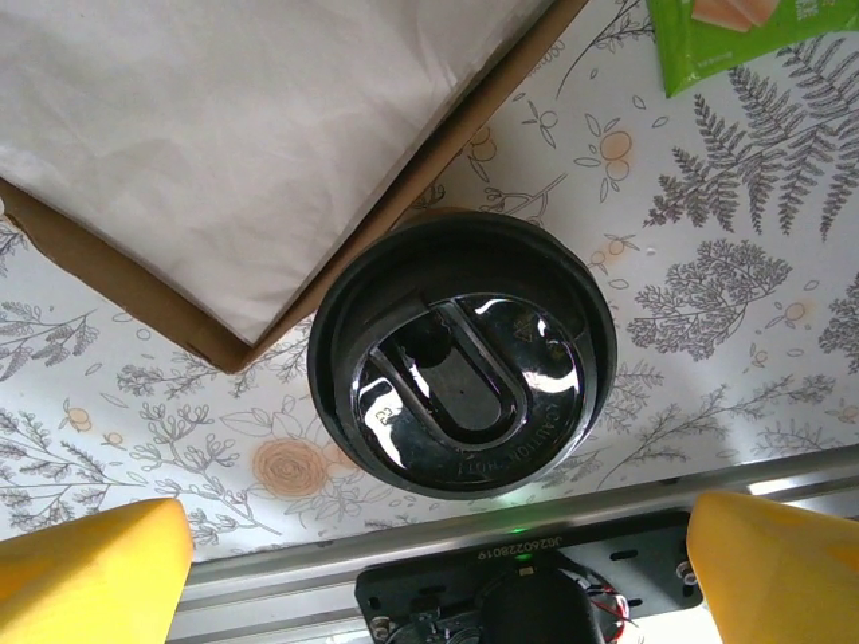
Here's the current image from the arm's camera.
> When handing tools across in bottom-to-top image order, which of the green packet seen at (738,34) or the glossy black lid seen at (463,369) passes over first?
the glossy black lid
> Which side of the glossy black lid seen at (463,369), left or right in the camera view, faces away from the green packet seen at (738,34)?
left
> Gust hitting the green packet seen at (738,34) on its centre-facing side: would it move right or left in the photo?
right
